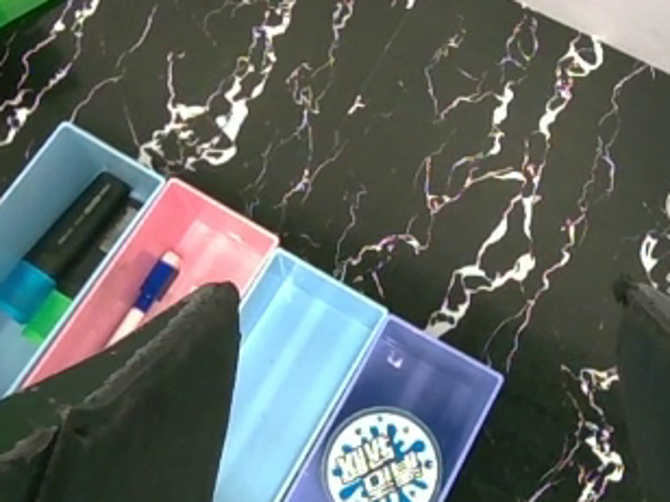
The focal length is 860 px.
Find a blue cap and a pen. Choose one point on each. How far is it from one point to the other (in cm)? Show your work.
Blue cap: pixel (27, 285), depth ≈ 51.3 cm
Pen: pixel (157, 281), depth ≈ 52.3 cm
Difference in the image plane ≈ 7.6 cm
Depth difference = 52.3 − 51.3 = 1.0 cm
Total distance = √(difference in the image plane² + depth difference²) = √(7.6² + 1.0²) = 7.7 cm
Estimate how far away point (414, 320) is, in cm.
55.1
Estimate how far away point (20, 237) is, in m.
0.513
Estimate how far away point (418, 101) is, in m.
0.602
